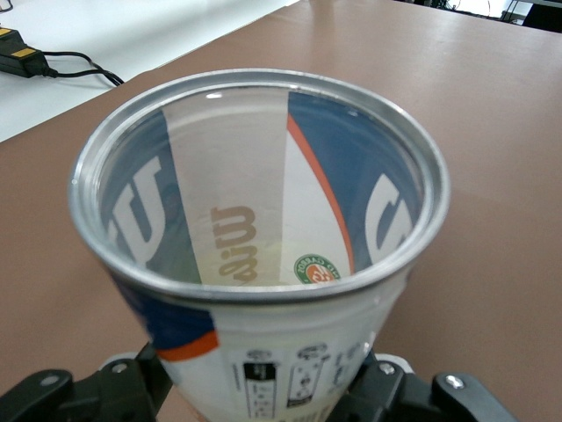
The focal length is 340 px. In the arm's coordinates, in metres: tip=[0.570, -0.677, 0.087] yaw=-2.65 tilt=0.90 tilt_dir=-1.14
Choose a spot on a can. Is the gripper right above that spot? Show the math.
Can: at (264, 263)
Spot straight below the gripper: (261, 404)
Error right in the image ≈ 0.000 m
Error up in the image ≈ 0.035 m
Image right, in the arm's axes = (cos(yaw), sin(yaw)) = (cos(-2.65), sin(-2.65)) = (-0.882, -0.472)
Image up, in the arm's axes = (-sin(yaw), cos(yaw)) = (0.472, -0.882)
Move = error right × image right + error up × image up = 0.000 × (-0.882, -0.472) + 0.035 × (0.472, -0.882) = (0.017, -0.031) m
New position = tip + move = (0.570, -0.677) + (0.017, -0.031) = (0.587, -0.708) m
Distance to move = √(0.017² + (-0.031)²) = 0.035 m
Lined up (within 0.02 m)? 0.035 ≥ 0.02, so no
